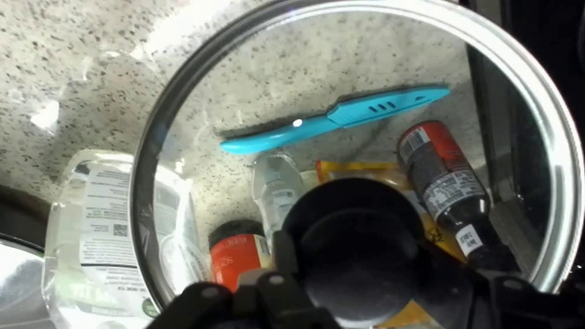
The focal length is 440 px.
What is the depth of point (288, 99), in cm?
35.1
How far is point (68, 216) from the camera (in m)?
0.314
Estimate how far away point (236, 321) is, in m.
0.115
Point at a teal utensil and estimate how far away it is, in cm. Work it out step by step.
Pixel: (359, 111)
Opposite edges: (222, 148), (446, 87)
Size in the image = √((446 − 222)² + (148 − 87)²) = 232 px
True size ≈ 19.7 cm
Depth = focal length × true size ÷ size in the image = 440 × 19.7 ÷ 232 = 37.4 cm
